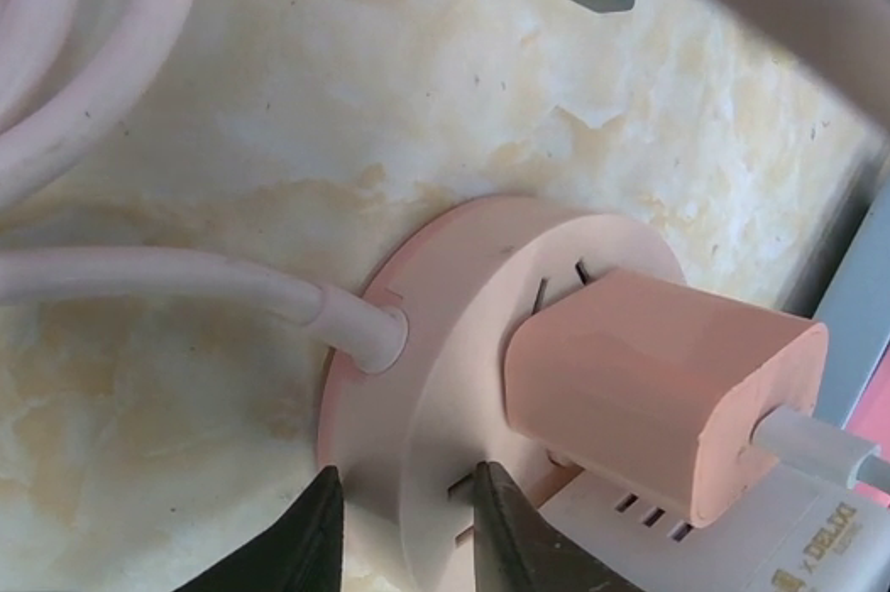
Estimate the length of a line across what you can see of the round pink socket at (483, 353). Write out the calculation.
True size ~ 8.4 cm
Edges: (365, 558), (568, 208)
Apparent size = sqrt((568 - 365)**2 + (558 - 208)**2) = 405 px
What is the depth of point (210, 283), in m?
0.121
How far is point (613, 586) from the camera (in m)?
0.086
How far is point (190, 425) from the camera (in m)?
0.136
